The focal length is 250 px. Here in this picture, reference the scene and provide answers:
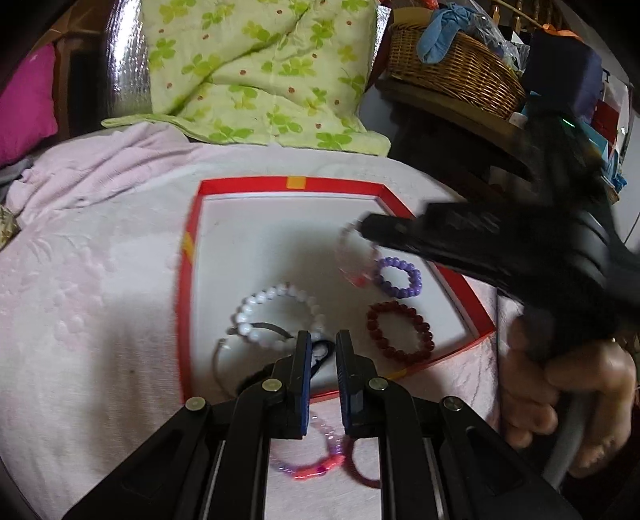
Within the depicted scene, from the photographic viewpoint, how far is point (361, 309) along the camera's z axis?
212mm

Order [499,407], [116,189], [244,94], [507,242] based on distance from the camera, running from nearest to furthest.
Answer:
[507,242] < [499,407] < [116,189] < [244,94]

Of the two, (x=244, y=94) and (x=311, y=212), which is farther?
(x=244, y=94)

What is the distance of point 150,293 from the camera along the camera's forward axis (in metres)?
0.184

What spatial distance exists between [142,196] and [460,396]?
47.5cm

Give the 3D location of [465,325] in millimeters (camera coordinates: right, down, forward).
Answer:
(157, 54, 228)

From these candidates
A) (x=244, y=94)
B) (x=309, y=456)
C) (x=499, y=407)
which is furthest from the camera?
(x=244, y=94)

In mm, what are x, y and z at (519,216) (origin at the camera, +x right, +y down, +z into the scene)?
(67, -20, 61)

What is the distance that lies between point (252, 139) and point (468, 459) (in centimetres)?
61.9

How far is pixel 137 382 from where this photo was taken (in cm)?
13.0

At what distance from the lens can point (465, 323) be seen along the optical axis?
0.753 feet

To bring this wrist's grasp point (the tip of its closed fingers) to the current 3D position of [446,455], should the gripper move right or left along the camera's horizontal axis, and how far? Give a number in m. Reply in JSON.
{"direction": "right", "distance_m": 0.034}

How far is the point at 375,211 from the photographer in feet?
1.127

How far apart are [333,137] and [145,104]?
64.3cm

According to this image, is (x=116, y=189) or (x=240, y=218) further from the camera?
(x=116, y=189)

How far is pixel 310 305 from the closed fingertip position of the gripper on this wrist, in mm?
68

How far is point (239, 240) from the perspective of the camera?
0.242m

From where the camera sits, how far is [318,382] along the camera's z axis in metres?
0.161

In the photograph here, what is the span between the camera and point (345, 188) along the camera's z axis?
343mm

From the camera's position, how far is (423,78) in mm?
487

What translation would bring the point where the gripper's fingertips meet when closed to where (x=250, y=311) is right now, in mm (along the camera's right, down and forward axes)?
(-52, -7, 48)

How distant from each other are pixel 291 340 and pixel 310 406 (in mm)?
50

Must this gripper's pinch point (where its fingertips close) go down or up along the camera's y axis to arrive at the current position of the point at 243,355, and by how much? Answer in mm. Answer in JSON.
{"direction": "down", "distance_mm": 22}

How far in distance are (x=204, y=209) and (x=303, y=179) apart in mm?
138

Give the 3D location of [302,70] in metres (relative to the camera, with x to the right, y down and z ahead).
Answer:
(-0.056, -0.657, 0.586)

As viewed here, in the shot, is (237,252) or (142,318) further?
(237,252)

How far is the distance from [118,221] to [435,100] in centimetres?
81.1
